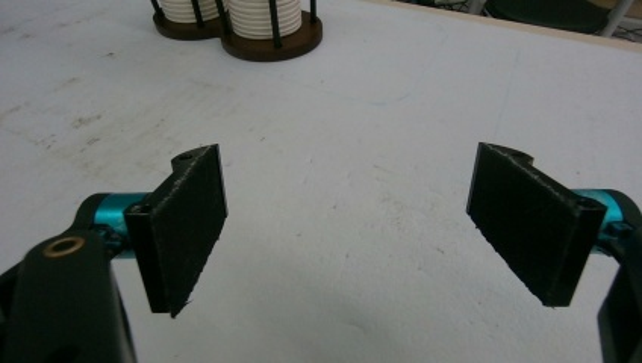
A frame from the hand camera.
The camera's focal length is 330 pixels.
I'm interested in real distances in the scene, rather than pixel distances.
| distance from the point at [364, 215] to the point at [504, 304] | 3.2 inches. |
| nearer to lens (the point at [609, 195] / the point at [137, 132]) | The point at [609, 195]. |
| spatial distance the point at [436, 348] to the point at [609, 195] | 3.8 inches. |
